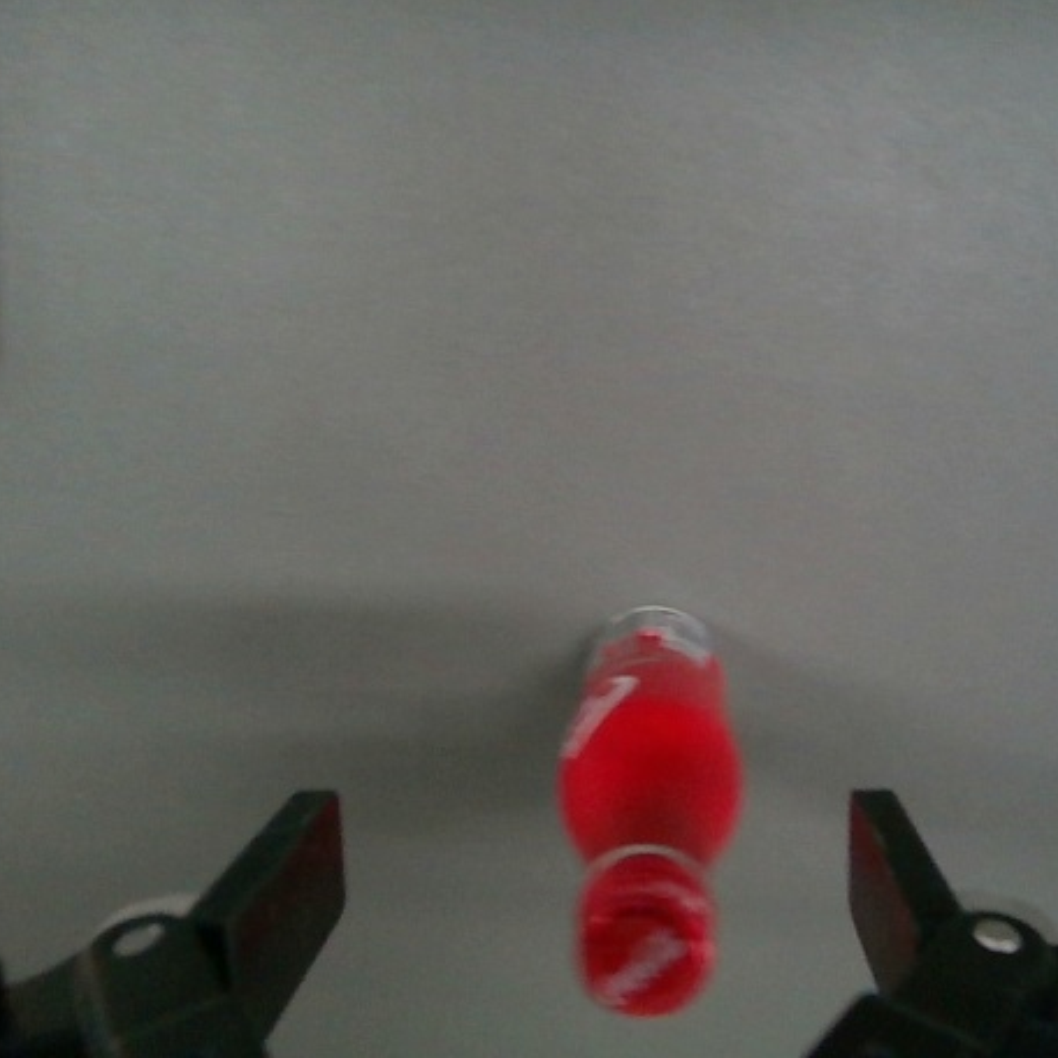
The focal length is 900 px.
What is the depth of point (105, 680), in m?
0.359
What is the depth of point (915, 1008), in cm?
8.3
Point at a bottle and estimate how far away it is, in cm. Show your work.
Position in the image: (648, 757)
Edges: (562, 812), (736, 812)
Span in pixels = 736 - 562 = 174 px
True span ≈ 4.5 cm
Depth = focal length * true span / span in pixels = 900 * 4.5 / 174 = 23.3 cm
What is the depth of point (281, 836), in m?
0.125
